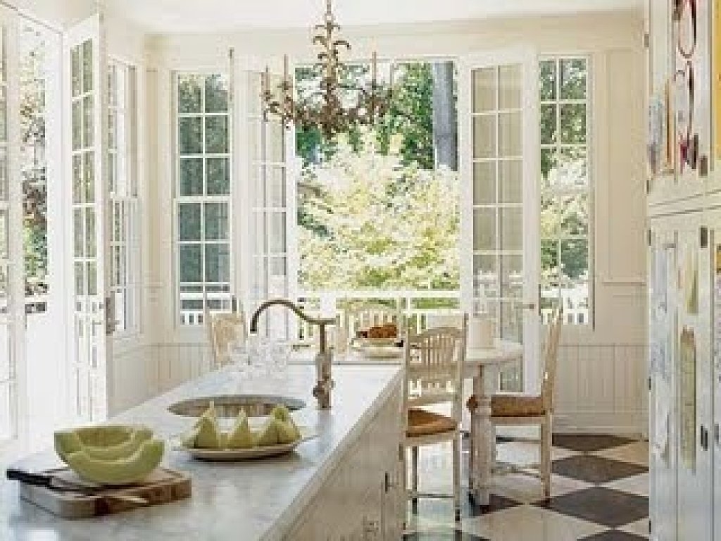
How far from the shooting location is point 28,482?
173 centimetres

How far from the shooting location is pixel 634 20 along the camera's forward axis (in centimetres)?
696

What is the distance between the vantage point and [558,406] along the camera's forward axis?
718 cm

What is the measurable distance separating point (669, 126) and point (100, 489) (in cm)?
193

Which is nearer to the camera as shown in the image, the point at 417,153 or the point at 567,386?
the point at 567,386

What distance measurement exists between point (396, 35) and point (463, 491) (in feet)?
11.0

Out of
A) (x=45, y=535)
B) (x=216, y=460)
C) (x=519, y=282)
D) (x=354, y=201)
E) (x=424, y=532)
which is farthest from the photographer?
(x=354, y=201)

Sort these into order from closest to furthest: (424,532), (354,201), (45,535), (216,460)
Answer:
(45,535), (216,460), (424,532), (354,201)

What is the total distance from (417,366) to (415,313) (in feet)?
14.3

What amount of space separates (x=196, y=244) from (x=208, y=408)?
4837 mm

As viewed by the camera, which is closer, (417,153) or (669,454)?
(669,454)

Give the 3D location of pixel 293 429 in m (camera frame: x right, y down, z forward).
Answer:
(-0.14, 0.33, 2.09)

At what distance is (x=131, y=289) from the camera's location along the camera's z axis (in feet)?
23.4

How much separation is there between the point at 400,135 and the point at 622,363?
20.6ft

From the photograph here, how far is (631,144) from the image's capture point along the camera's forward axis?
702 centimetres

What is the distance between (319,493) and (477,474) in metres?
3.53

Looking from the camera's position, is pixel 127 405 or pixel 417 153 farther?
pixel 417 153

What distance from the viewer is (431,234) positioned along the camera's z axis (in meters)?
12.2

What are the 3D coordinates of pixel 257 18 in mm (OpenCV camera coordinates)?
(-705, -1721, 6918)

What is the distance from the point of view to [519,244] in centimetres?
682

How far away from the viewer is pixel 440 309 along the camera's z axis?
11.6m

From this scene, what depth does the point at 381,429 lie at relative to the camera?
3086mm

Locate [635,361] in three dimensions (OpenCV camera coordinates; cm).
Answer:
(192, 64, 706)
